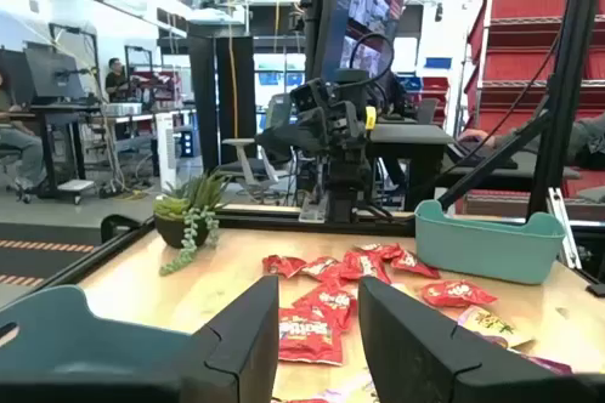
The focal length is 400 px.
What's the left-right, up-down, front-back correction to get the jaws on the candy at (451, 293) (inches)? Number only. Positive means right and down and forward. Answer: +8, +8, +13
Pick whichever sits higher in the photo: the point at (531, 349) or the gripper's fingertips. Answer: the gripper's fingertips
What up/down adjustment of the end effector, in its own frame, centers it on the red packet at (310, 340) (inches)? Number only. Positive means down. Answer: +7
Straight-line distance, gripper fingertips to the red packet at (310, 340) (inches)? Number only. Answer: 12
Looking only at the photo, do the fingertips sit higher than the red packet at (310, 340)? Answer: yes
